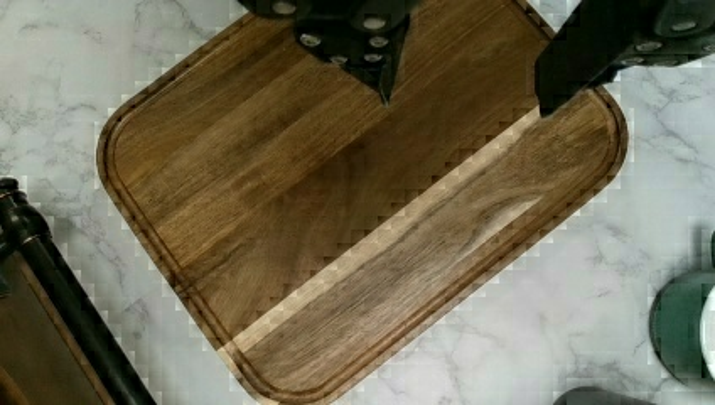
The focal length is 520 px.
* **the spot at (464,383) camera depth (cm):** 42.7
* **the cutting board located at (338,210) depth value (cm):** 43.9
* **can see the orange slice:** N
* **measured depth of the spot at (218,172) (cm):** 44.4
